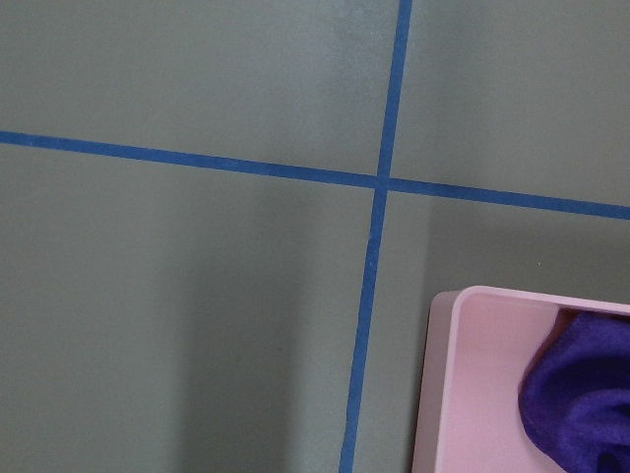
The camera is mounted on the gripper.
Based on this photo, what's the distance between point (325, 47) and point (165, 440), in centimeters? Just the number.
34
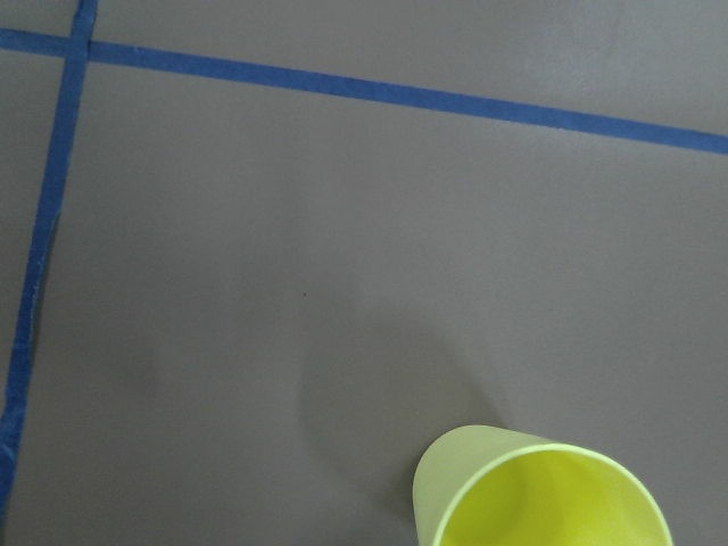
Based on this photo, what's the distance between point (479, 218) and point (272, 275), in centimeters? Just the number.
10
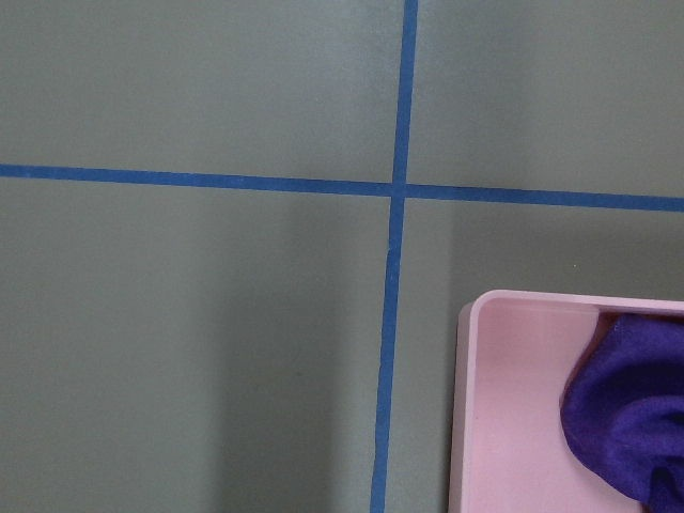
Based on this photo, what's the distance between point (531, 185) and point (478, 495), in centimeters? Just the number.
22
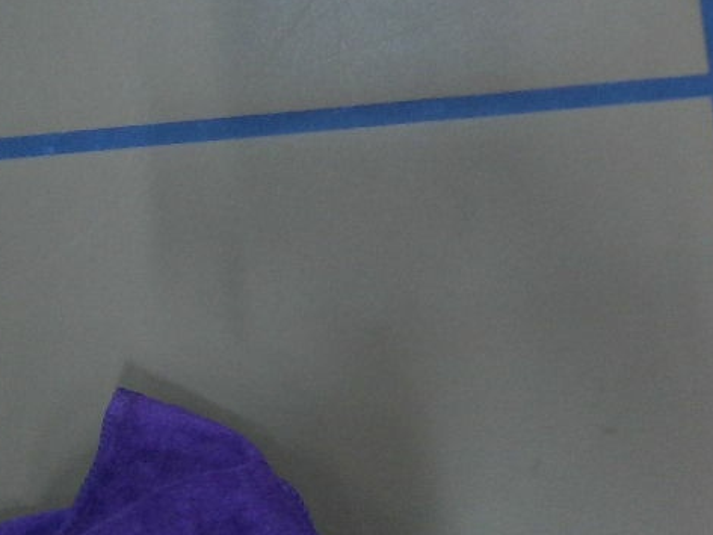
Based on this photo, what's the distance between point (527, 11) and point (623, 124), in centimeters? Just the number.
6
